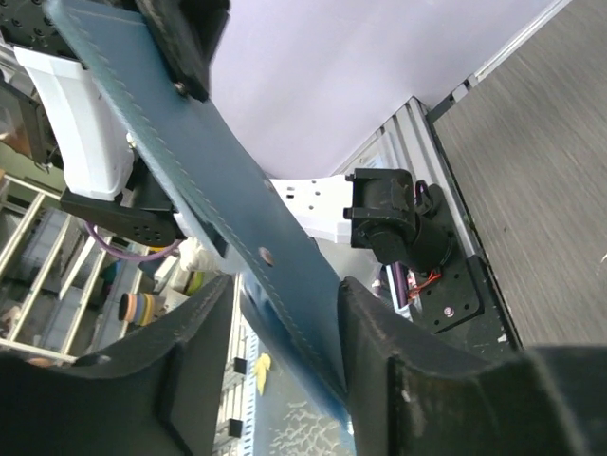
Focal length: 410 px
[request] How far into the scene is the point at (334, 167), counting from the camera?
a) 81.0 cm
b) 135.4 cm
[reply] a)
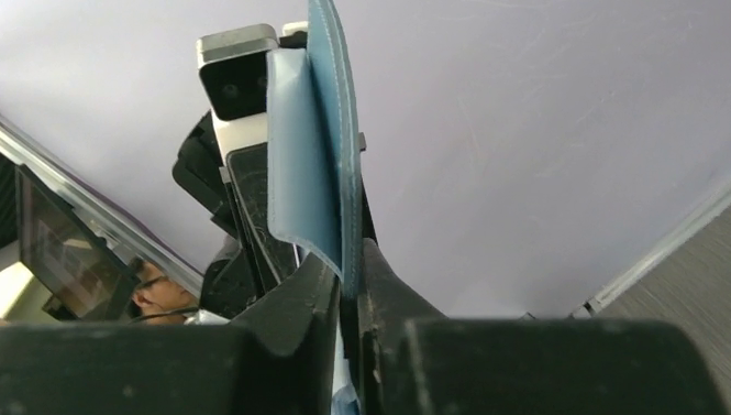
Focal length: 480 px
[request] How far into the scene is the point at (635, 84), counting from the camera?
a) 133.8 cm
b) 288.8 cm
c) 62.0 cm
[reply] c)
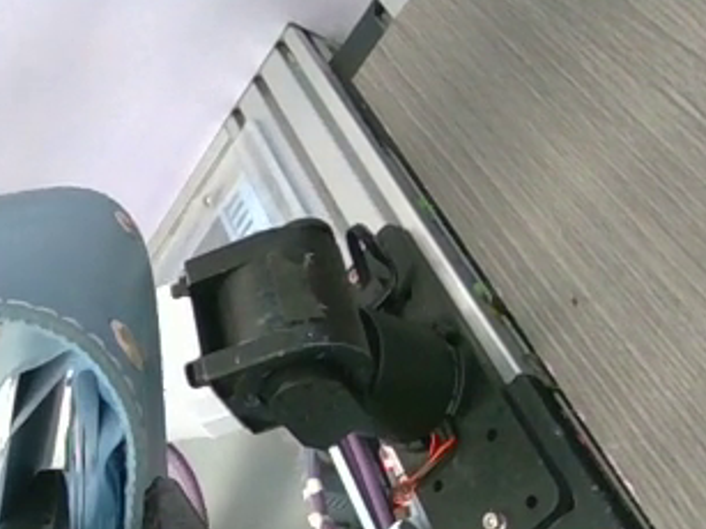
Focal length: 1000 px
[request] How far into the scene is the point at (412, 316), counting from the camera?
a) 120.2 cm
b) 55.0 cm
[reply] b)
